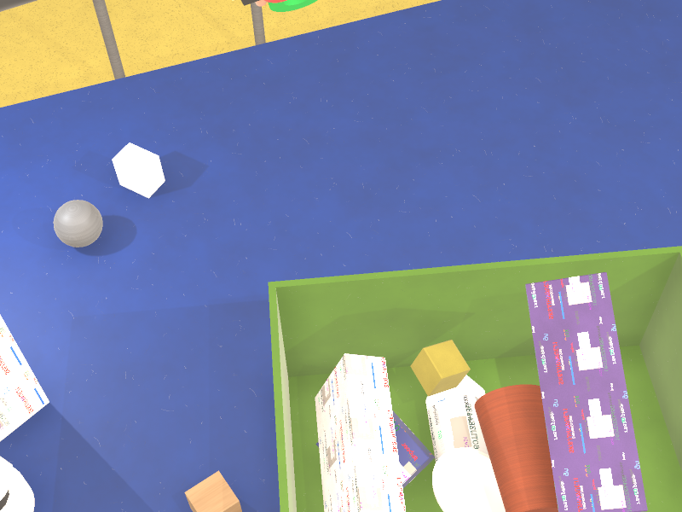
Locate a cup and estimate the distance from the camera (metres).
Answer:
[518,447], 0.814 metres

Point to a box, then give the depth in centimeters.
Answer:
[585, 396], 74.8 centimeters

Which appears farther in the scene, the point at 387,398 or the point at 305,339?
the point at 305,339

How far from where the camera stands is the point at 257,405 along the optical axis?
987 millimetres

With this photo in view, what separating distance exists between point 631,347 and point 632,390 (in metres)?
0.054

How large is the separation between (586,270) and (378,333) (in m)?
0.216

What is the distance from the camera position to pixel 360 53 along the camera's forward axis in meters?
1.328

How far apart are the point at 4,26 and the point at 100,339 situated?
75.65 inches

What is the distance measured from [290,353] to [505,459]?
0.853 feet

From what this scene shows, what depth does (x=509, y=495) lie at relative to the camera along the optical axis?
2.646ft

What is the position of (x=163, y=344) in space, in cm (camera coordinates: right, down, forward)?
(-19.9, 9.9, 103.7)

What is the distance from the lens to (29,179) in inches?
47.00

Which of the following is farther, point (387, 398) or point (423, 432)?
point (423, 432)

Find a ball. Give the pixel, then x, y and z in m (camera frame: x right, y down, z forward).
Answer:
(78, 224), at (-0.307, -0.037, 1.082)

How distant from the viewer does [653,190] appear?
115.7 centimetres

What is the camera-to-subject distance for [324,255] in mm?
1108

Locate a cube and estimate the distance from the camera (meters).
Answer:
(440,367), 0.886 meters

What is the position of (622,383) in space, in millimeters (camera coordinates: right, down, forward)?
(225, 102, 743)

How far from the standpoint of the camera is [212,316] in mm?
1058

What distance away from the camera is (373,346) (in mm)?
970

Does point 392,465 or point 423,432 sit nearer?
point 392,465
